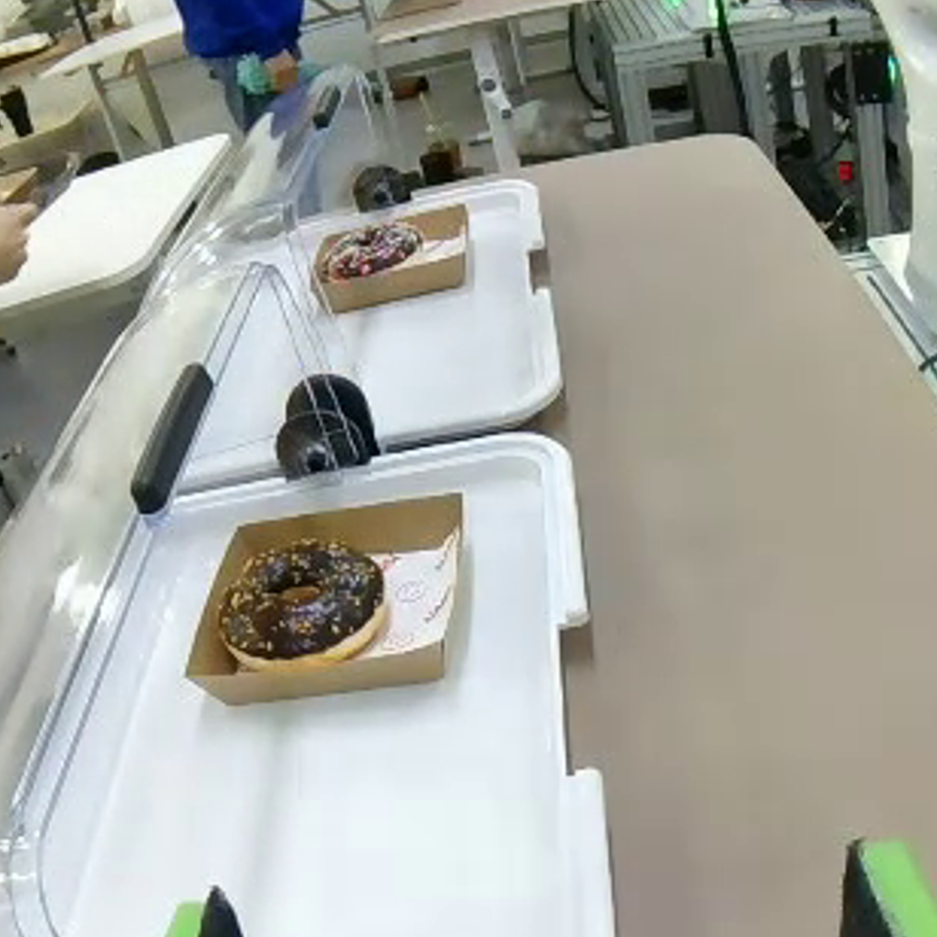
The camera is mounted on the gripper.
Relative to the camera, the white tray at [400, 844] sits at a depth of 0.48 m.
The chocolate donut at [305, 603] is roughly 0.09 m across.
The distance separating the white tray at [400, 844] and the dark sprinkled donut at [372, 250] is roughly 0.61 m.
